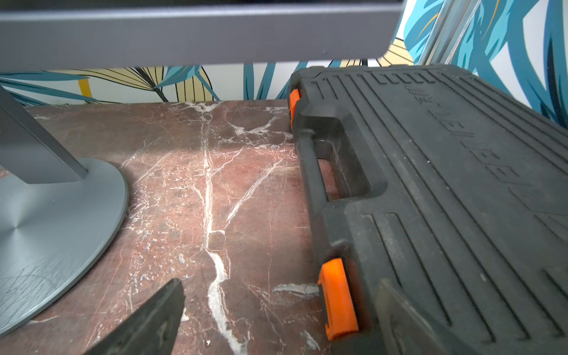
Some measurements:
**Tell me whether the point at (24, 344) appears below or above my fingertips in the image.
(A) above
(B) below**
B

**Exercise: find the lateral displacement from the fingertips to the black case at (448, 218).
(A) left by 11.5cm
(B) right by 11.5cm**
B

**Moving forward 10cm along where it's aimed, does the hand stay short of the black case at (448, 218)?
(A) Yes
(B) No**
B

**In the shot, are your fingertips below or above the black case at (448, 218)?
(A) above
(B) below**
B

